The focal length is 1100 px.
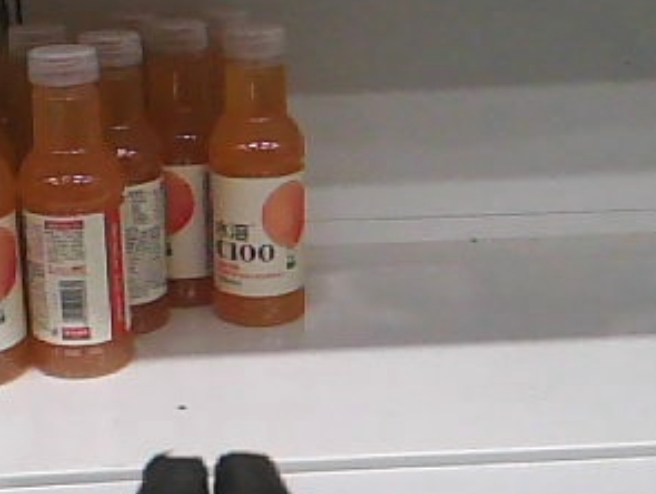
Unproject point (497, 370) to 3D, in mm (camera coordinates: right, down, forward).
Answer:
(102, 76, 693)

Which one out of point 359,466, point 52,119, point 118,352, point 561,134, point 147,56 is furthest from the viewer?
point 561,134

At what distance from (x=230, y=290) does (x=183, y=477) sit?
25.07 inches

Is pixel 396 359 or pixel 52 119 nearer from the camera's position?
pixel 52 119

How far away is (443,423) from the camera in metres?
0.62

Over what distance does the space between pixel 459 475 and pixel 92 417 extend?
8.09 inches

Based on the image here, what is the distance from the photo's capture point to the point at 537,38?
88.4cm

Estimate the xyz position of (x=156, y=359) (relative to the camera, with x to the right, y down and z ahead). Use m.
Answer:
(-0.109, 0.072, 0.691)

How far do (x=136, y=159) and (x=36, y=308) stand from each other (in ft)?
0.37

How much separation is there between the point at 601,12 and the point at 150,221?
0.41 meters

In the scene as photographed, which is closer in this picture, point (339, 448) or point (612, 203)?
point (339, 448)

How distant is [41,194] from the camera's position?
626mm

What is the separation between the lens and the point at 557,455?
0.60 meters

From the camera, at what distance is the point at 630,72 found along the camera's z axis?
35.61 inches

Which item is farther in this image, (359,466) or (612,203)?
(612,203)

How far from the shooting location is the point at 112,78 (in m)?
0.67

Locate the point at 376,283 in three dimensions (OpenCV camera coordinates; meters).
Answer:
(0.035, 0.027, 0.823)

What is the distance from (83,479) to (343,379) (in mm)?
181

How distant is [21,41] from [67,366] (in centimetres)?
20.6

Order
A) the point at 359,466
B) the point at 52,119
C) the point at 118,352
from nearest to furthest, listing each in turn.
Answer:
the point at 359,466 → the point at 52,119 → the point at 118,352

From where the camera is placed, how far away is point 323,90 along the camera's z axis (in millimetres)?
871

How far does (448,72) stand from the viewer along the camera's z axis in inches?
34.70

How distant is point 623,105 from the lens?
0.91 m
